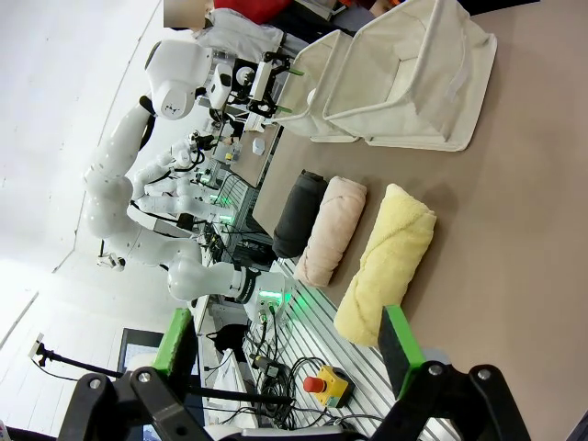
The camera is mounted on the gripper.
Q1. Distance, the spot at pixel column 256, row 406 to the spot at pixel column 21, row 163?
A. 238 cm
B. 506 cm
A1. B

Q2. What distance separates the spot at pixel column 21, row 163 from the camera?
A. 372 cm
B. 103 cm
C. 196 cm
A2. A

Q3. Looking at this photo, what's the depth of the yellow towel at column 387, row 262?
A. 21 cm
B. 43 cm
A3. B

